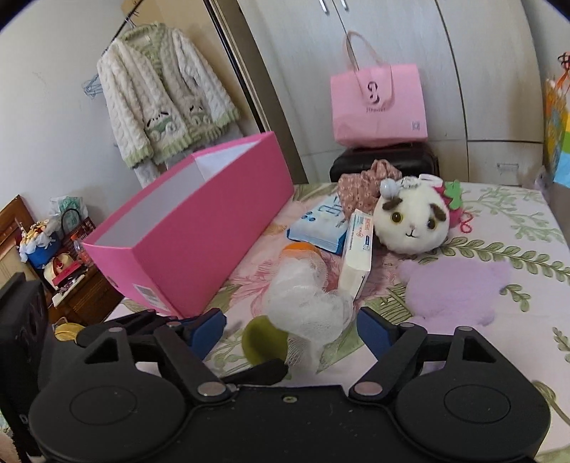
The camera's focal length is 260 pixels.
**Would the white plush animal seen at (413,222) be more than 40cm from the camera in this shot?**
no

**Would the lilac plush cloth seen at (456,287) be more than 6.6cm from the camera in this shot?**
yes

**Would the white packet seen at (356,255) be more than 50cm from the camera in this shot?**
no

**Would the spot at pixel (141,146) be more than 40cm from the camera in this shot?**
yes

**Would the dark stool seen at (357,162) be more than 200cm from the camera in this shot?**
no

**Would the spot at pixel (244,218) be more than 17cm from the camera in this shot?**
yes

